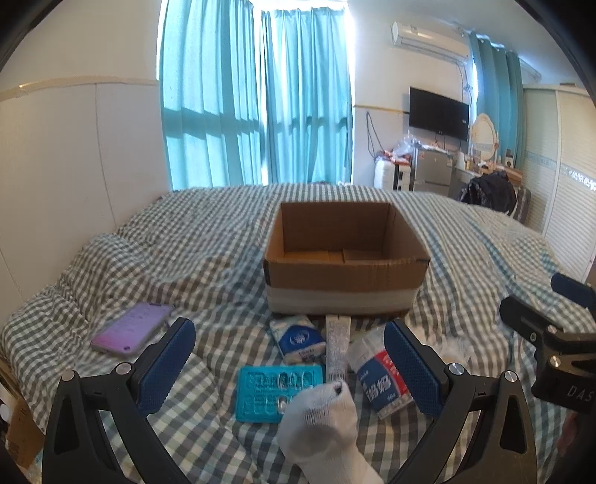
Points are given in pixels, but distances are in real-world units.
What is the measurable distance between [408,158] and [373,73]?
965 mm

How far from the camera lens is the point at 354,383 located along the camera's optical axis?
220 mm

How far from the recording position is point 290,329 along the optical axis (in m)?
0.286

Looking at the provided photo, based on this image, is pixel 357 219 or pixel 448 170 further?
pixel 448 170

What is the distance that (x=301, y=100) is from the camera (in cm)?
200.9

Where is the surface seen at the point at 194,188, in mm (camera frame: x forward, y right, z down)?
(832, -379, -264)

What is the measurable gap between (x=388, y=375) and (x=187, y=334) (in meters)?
0.176

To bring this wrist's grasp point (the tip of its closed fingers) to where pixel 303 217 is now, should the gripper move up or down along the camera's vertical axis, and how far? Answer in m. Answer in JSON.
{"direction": "up", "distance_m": 0.106}

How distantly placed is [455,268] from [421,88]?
233.9 centimetres

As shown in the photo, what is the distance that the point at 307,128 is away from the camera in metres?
2.183

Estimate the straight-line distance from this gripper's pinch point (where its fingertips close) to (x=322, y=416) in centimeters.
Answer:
8.2

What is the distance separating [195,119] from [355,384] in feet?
4.402

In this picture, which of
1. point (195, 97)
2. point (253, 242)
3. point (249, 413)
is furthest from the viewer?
point (195, 97)

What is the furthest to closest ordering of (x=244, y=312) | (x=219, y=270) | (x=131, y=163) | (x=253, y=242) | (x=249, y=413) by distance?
(x=131, y=163) → (x=253, y=242) → (x=219, y=270) → (x=244, y=312) → (x=249, y=413)

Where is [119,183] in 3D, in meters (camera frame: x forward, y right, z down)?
(0.564, -0.551, -0.232)

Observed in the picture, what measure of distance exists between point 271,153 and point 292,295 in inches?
90.69

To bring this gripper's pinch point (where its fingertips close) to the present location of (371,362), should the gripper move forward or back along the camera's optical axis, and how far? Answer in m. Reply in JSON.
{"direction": "forward", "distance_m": 0.063}

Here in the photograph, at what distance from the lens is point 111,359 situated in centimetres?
19.6

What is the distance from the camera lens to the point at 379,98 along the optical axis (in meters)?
1.776

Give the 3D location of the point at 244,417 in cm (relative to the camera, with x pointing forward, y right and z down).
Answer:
(20.0, -4.8, 17.6)

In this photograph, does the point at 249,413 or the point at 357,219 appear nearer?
the point at 249,413

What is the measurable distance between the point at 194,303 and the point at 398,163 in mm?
1958

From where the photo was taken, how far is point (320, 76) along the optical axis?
184.2 centimetres

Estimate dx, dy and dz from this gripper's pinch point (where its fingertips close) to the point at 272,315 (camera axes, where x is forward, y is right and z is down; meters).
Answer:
(0.203, -0.024, 0.054)

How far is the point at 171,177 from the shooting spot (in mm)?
879

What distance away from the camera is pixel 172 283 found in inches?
14.72
